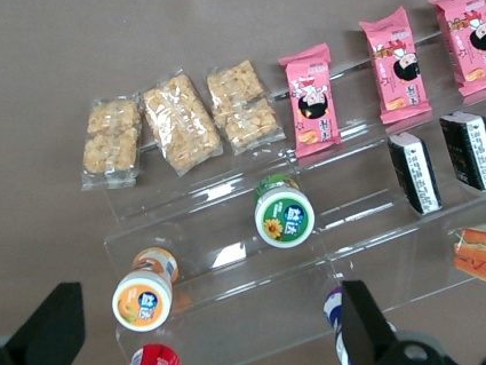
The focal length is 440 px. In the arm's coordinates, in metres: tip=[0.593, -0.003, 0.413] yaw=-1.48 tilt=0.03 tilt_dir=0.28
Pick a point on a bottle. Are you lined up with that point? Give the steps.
Bottle: at (143, 294)
Going straight down, the gripper lands at: (239, 150)
Offset right in the picture ≈ -0.091 m
Offset up in the picture ≈ -0.122 m
Picture right, in the arm's axes = (cos(yaw), sin(yaw)) = (cos(-1.48), sin(-1.48)) = (0.091, -0.996)
Picture up, in the arm's axes = (-sin(yaw), cos(yaw)) = (0.996, 0.091)
Move = offset right · picture right + offset up · picture up = -0.091 · (0.091, -0.996) + (-0.122) · (0.996, 0.091) = (-0.130, 0.080) m
New position = tip + move = (0.593, -0.003) + (-0.130, 0.080) = (0.463, 0.077) m
Length of the move = √((-0.130)² + 0.080²) = 0.153 m
Lined up (within 0.02 m)? 0.153 ≥ 0.02, so no
